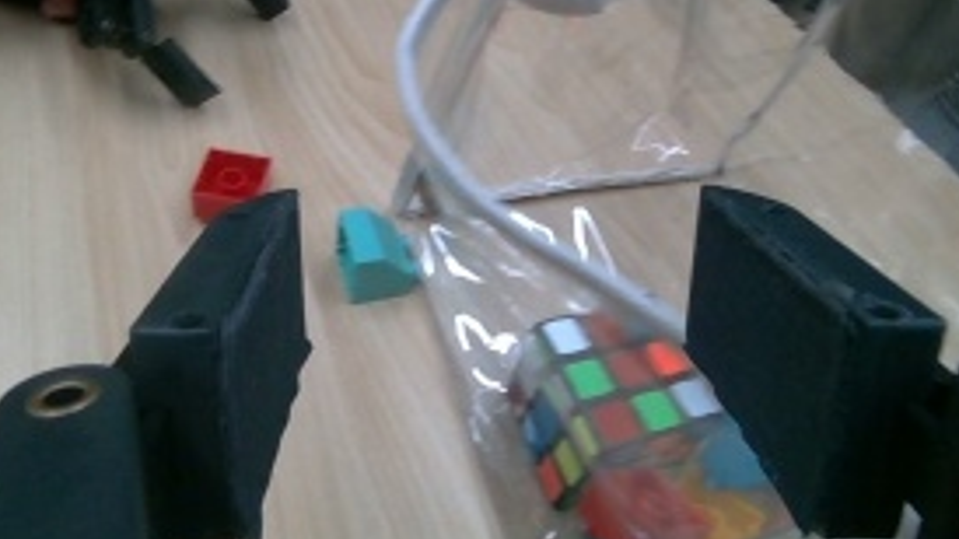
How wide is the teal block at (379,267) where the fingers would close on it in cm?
about 3.0cm
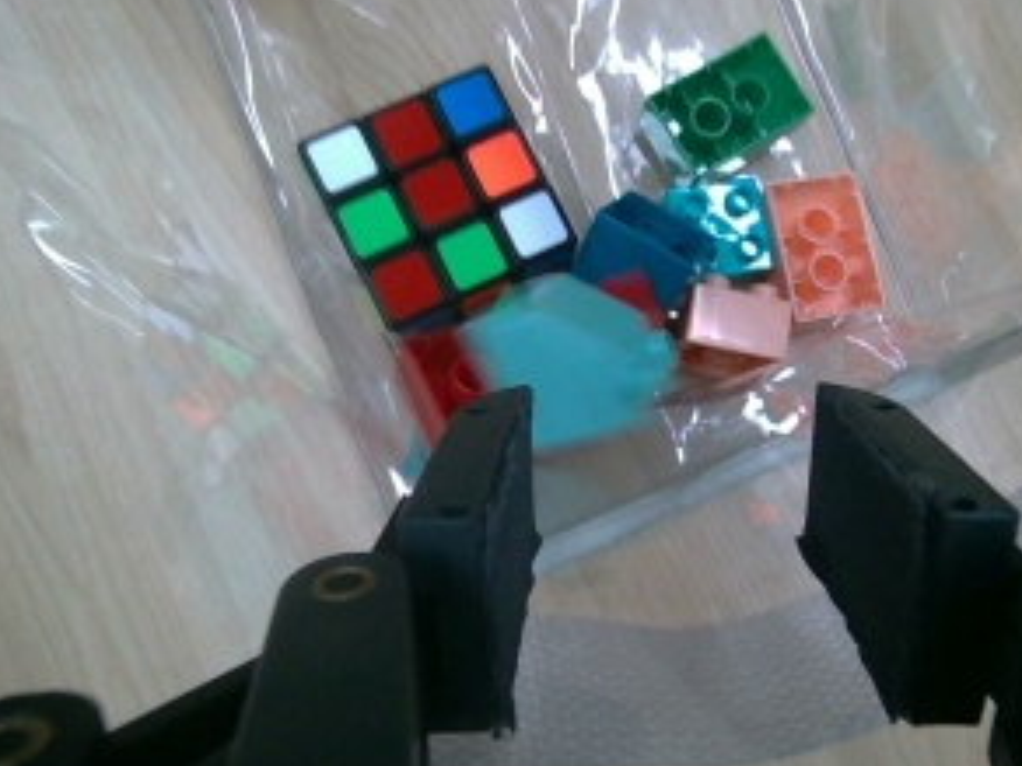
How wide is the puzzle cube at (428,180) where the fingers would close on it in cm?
about 5.5cm
